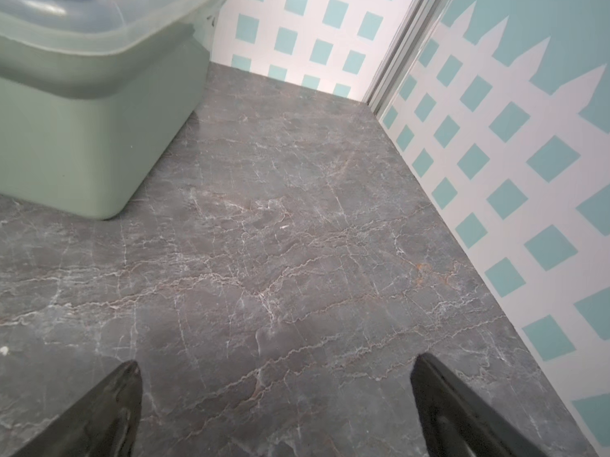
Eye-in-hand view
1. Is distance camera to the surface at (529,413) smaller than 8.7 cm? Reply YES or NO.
NO
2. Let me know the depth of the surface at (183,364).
It's 14.0 cm away.
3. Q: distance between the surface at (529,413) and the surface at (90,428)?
26.5 cm
